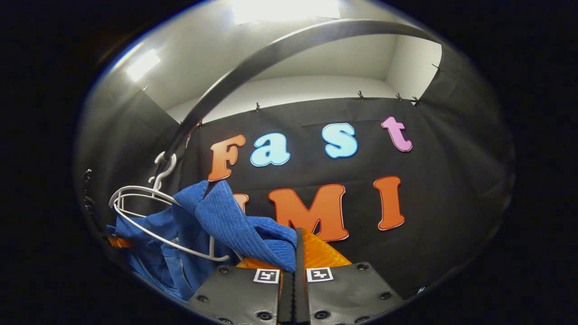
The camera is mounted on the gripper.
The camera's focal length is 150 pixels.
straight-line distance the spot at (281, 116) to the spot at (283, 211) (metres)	0.72
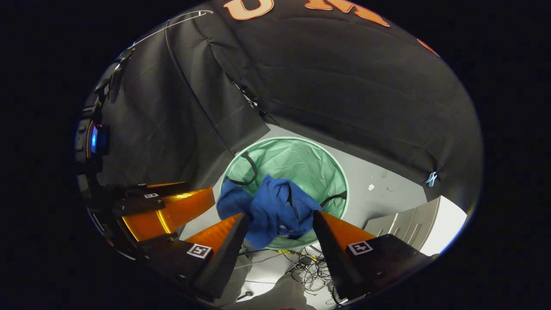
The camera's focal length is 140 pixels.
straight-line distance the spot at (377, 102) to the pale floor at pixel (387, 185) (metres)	0.51
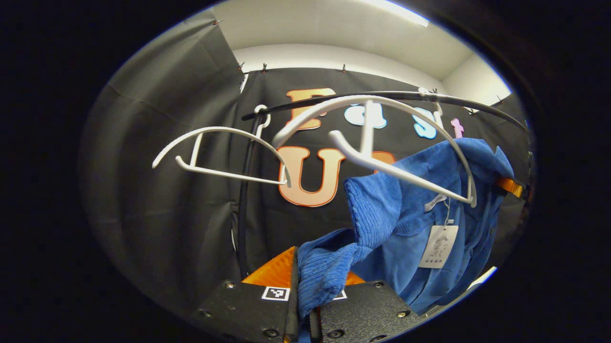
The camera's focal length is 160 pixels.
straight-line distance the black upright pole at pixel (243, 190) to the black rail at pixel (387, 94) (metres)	0.34
